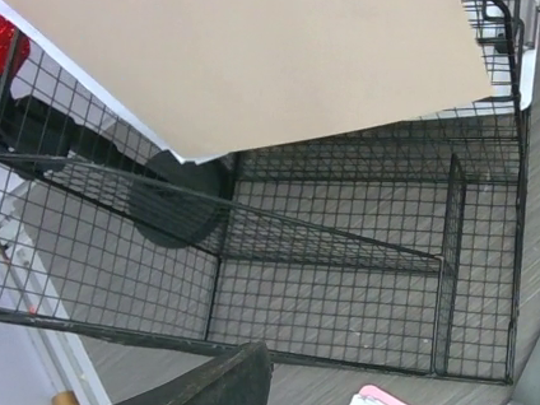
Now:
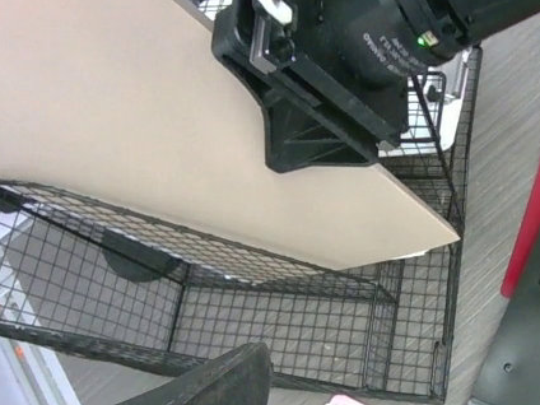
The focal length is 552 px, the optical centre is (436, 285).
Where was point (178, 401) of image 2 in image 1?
on the gripper
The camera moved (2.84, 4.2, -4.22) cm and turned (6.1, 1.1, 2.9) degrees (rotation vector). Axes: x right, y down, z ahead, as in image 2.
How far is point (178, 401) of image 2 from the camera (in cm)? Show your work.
Same point in image 1: it moves with the camera, so can't triangulate
Depth ≈ 9.8 cm
